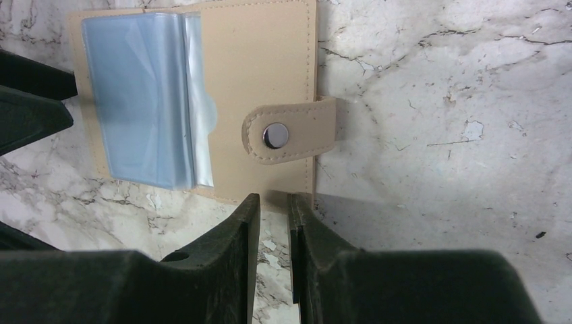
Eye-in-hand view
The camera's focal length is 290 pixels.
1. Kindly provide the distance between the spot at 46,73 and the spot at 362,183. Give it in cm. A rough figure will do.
21
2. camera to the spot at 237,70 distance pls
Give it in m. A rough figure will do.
0.14
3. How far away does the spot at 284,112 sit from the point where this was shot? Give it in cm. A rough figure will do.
10
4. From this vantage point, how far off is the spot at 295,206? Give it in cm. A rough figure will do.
12
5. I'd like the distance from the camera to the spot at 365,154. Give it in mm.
133
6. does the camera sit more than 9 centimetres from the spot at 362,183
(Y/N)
Y.
